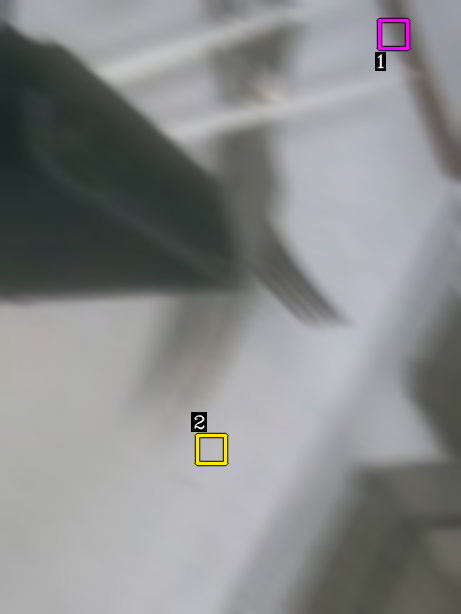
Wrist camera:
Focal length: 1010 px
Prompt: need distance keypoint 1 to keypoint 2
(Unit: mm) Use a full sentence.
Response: Going straight from keypoint 1 to keypoint 2 covers 202 millimetres.

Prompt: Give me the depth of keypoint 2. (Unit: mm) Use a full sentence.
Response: Seen from the camera, keypoint 2 lies at a depth of 307 millimetres.

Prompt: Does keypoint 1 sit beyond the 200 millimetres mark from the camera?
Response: Yes.

